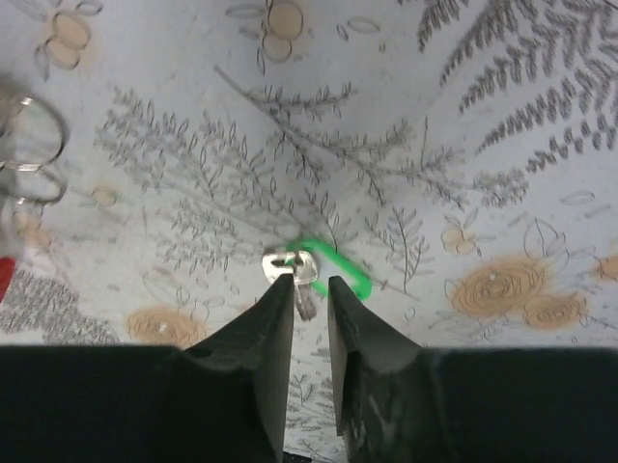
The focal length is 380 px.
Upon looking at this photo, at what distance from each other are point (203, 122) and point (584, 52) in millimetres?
119

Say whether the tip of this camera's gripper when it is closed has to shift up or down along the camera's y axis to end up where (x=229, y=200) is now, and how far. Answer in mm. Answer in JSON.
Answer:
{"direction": "up", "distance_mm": 32}

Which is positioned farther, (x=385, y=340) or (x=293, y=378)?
(x=293, y=378)

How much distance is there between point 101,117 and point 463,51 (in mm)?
115

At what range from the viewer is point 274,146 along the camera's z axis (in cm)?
13.0

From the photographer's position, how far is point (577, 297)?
0.188 m

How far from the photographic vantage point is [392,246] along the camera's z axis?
6.41 inches

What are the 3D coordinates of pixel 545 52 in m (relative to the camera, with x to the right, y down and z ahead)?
(0.069, -0.055, 0.111)

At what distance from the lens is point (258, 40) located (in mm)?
108

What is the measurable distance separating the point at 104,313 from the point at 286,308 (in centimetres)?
12.8

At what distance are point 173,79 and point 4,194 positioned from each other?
0.277 feet

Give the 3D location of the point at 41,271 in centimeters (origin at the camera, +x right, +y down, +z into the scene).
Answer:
(-12.3, 1.6, 16.9)

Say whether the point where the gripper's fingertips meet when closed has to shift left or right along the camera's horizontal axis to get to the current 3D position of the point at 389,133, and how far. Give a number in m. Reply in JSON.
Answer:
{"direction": "right", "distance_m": 0.027}

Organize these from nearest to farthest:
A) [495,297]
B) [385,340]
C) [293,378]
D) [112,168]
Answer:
[385,340]
[112,168]
[495,297]
[293,378]

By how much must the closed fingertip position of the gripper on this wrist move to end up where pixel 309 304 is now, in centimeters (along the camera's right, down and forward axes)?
(-0.1, 1.5, 3.8)

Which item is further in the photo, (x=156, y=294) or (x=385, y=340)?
(x=156, y=294)

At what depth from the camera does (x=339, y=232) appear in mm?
157

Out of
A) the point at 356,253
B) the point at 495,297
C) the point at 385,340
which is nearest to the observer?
the point at 385,340

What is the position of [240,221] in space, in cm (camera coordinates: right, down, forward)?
(-2.9, -0.6, 15.2)

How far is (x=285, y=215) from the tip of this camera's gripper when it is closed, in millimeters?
29

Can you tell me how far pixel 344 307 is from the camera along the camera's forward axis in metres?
0.106

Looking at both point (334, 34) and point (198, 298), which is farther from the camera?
point (198, 298)

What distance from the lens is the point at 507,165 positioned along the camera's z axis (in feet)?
0.450

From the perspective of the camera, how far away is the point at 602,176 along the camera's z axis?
14.1cm

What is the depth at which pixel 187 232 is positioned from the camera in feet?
0.511

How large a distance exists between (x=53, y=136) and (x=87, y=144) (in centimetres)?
1.1

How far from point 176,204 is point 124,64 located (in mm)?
52
